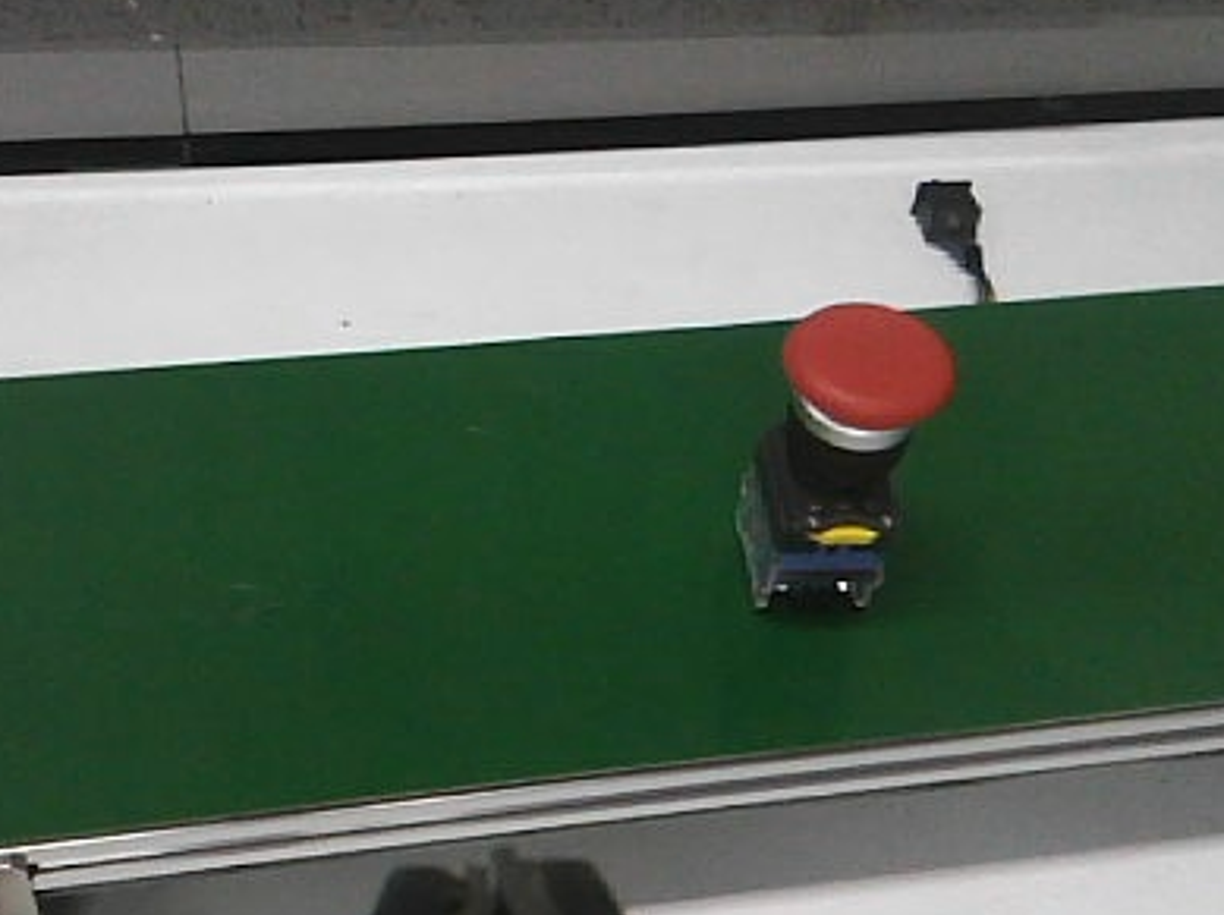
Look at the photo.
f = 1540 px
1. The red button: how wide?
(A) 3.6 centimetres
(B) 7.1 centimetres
(A)
